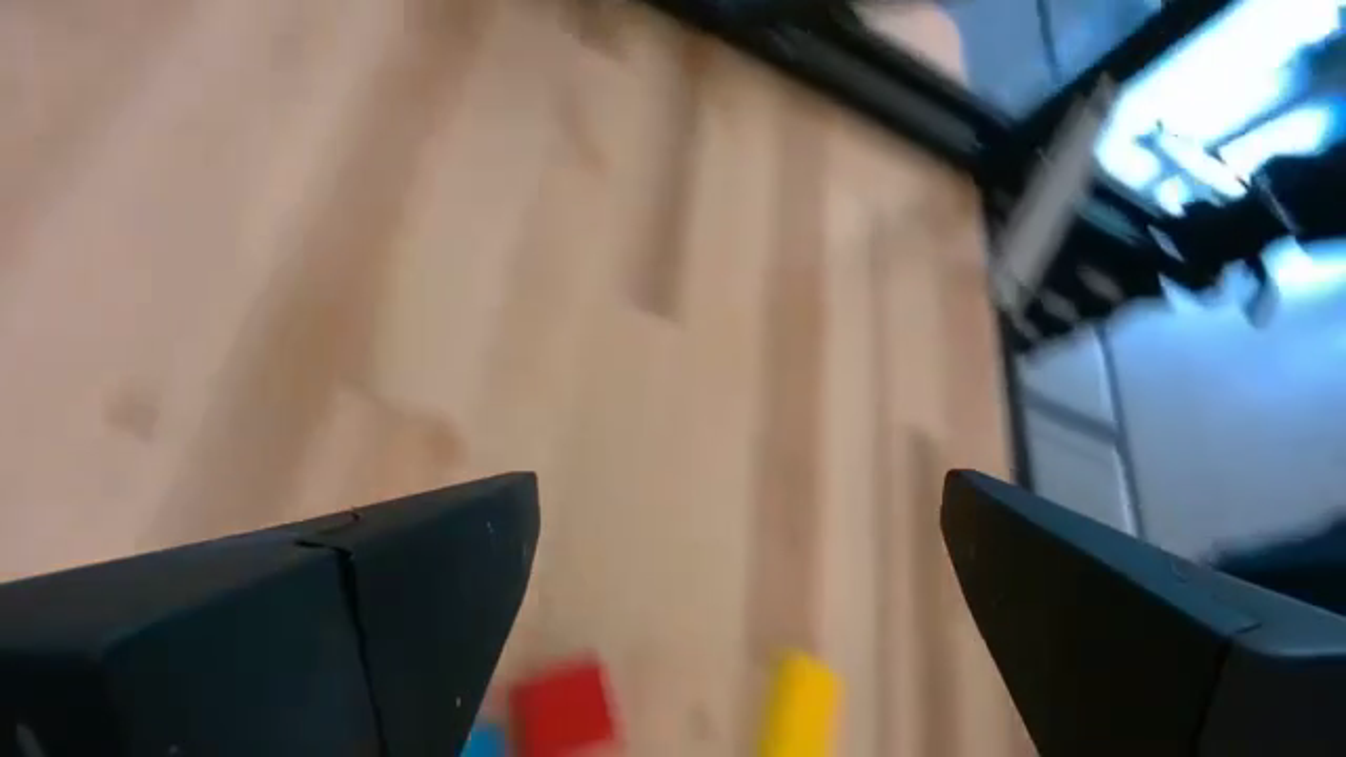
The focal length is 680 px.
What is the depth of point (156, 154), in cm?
25.7
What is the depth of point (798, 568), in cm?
31.9
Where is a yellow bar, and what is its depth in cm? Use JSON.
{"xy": [796, 701], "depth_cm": 28.0}
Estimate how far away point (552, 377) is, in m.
0.297
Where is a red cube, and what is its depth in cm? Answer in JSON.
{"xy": [562, 705], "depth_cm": 22.5}
